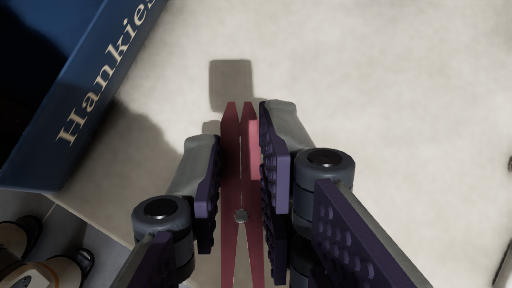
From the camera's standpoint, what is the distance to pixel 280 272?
0.109m

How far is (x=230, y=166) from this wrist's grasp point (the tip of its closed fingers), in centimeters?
1.8

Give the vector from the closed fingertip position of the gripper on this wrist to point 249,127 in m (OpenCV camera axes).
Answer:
(0.003, -0.018, 0.021)

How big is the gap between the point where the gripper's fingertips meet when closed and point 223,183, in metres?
0.017

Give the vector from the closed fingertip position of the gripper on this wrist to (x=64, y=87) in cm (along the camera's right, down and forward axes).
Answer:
(-8.3, -3.7, 4.1)

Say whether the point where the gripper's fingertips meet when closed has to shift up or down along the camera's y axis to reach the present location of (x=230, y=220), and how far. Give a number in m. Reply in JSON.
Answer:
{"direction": "down", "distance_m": 0.018}

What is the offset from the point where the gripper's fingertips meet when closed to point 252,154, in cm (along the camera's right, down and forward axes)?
(0.4, -0.7, 1.8)

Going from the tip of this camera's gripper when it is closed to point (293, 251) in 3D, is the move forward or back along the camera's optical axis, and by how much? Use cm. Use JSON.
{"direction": "back", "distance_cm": 3.1}

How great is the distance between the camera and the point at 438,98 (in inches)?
9.35

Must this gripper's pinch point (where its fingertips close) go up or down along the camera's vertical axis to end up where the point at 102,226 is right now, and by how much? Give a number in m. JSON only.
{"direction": "down", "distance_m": 0.036}

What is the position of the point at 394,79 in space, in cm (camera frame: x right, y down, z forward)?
(9.0, -4.2, 23.8)

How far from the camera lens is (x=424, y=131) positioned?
233mm

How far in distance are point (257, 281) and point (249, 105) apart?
2.72 inches

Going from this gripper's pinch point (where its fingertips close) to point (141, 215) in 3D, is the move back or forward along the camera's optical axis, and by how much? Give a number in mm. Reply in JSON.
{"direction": "back", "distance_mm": 39}

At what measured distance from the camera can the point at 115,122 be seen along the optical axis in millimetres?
223

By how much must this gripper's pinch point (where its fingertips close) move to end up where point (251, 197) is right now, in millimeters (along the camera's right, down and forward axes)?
(4, 10, 14)

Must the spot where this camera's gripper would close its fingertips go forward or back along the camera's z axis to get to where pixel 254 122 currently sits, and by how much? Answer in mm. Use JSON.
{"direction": "forward", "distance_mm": 22}

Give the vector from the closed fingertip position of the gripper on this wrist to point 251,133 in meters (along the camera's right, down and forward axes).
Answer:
(0.003, -0.016, 0.021)
